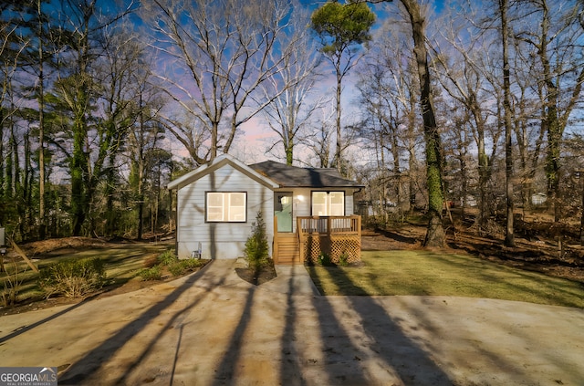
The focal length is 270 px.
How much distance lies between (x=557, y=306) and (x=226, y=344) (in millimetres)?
7634

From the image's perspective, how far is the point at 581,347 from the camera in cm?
455

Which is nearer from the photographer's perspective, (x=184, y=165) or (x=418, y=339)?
(x=418, y=339)

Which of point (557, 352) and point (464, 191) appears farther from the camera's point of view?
point (464, 191)

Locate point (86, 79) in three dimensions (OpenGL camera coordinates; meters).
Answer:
(-13.82, 7.60, -18.47)

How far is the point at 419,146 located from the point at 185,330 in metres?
23.3

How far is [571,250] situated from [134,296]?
17.6m

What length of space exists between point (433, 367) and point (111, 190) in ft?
87.1

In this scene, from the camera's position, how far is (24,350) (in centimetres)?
442

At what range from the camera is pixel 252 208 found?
1240 centimetres

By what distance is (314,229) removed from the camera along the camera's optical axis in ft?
41.8

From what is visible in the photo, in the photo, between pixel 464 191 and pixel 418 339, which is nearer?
pixel 418 339

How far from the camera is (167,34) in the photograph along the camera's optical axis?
1670cm

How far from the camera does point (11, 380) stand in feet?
12.2

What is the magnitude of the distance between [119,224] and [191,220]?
14901 mm

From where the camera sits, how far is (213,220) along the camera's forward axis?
12195 millimetres

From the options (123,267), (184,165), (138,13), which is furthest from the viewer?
(184,165)

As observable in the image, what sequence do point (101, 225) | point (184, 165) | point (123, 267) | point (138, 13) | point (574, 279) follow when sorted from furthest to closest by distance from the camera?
point (184, 165) > point (101, 225) > point (138, 13) > point (123, 267) > point (574, 279)

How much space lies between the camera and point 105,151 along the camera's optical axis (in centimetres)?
2061

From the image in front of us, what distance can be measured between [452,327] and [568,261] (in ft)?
31.4

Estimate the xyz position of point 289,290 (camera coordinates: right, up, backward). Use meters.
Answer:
(-0.07, -2.86, -8.06)

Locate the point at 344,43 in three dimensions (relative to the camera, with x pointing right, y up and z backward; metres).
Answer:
(4.88, 13.93, -25.59)

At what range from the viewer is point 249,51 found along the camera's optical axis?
1811 centimetres
